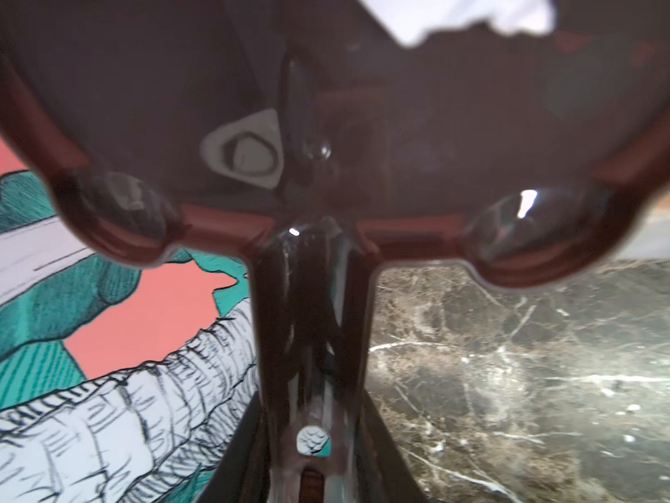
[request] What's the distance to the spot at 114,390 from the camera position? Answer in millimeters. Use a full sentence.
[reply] From the lens, the spot at 114,390 is about 254 mm away.
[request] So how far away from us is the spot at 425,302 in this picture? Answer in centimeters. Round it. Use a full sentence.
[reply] Relative to the camera, the spot at 425,302 sits at a depth of 39 cm.
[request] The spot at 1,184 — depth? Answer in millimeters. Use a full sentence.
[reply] Looking through the camera, the spot at 1,184 is about 205 mm away.
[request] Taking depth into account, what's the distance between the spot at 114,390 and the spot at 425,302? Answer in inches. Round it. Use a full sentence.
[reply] Going straight from the spot at 114,390 to the spot at 425,302 covers 14 in.
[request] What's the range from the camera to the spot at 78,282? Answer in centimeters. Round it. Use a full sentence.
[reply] The depth of the spot at 78,282 is 24 cm.
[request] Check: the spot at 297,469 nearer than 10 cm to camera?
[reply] Yep
